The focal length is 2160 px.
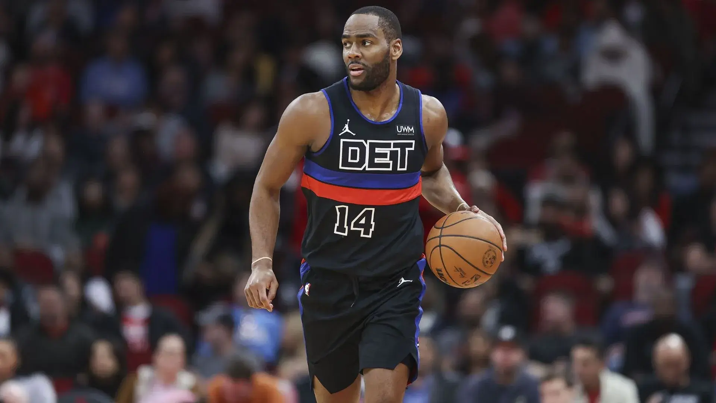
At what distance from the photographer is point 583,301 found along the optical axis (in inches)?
806

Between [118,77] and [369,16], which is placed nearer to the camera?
[369,16]

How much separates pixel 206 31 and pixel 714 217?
9820 mm

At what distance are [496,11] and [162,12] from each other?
477cm

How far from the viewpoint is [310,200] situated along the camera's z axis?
33.1 ft

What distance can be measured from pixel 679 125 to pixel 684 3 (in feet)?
6.09

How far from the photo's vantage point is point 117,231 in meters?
22.4

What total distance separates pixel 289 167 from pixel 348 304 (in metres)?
0.69

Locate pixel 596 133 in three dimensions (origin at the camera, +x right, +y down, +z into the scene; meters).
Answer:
(2.82, -0.80, 25.50)

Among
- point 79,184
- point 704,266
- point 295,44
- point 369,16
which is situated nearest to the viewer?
point 369,16

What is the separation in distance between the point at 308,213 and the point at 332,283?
45cm

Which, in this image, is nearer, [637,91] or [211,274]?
[211,274]

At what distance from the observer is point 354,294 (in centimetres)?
980

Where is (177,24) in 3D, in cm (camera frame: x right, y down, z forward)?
(-248, -242, 2962)

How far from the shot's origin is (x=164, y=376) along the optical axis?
18.1 metres

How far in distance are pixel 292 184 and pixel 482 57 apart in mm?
6474

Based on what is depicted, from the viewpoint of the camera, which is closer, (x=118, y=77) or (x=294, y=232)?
(x=294, y=232)

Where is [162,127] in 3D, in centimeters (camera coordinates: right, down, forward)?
(-238, -91, 2633)

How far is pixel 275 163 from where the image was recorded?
987 centimetres

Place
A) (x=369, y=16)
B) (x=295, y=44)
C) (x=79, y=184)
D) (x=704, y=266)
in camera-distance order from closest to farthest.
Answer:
(x=369, y=16) → (x=704, y=266) → (x=79, y=184) → (x=295, y=44)

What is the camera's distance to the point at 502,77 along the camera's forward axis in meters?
27.2

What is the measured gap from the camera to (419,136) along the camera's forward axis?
10.0m

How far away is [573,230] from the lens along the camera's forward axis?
21.3 m
